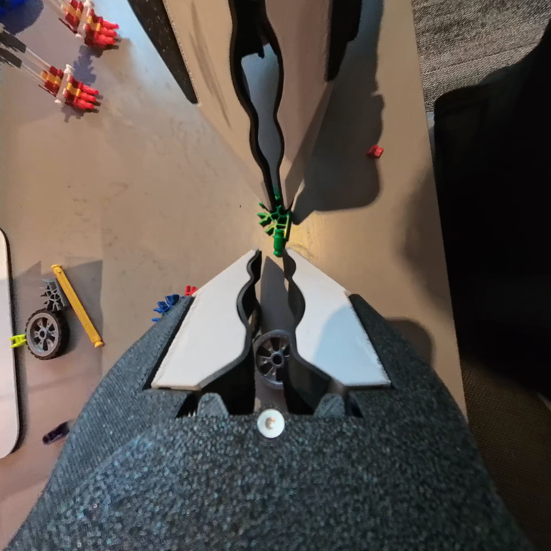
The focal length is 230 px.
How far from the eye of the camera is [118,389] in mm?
62

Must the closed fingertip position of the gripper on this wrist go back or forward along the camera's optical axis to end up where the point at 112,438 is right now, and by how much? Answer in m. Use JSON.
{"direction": "back", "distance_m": 0.099}

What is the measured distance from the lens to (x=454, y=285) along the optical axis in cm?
20.2

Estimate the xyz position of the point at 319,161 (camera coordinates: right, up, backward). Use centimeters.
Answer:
(3.1, 7.9, -16.1)

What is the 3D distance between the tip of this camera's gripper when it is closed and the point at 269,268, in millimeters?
19

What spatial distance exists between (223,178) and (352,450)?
7.06 inches

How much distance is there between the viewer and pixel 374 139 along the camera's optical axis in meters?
0.153

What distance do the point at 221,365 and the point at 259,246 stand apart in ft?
0.368

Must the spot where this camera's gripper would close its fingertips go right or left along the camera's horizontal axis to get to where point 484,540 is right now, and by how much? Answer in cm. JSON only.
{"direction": "right", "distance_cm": 3.3}

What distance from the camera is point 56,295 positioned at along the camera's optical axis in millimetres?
205

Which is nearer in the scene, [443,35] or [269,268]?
[269,268]

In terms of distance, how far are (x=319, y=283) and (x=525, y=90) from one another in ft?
0.704

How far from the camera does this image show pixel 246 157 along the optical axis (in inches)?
4.65

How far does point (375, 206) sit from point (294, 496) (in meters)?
0.152

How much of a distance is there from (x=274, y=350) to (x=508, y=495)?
0.212 metres

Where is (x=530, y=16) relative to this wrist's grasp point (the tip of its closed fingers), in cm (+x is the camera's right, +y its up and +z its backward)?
(81.8, 81.5, -59.0)

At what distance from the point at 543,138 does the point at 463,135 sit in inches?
2.94

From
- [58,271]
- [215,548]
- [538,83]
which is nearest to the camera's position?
[215,548]

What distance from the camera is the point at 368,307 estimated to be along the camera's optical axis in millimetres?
89

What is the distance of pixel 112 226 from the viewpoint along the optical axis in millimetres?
201

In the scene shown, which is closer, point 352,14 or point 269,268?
point 352,14

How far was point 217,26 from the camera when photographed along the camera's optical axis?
89 millimetres

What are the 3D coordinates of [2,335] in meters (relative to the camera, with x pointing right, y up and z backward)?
(-0.262, -0.057, -0.222)

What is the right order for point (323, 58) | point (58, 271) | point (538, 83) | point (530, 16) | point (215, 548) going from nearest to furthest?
point (215, 548) → point (323, 58) → point (538, 83) → point (58, 271) → point (530, 16)

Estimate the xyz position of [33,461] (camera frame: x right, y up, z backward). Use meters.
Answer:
(-0.221, -0.170, -0.211)

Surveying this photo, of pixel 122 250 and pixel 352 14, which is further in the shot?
pixel 122 250

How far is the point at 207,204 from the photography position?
0.180m
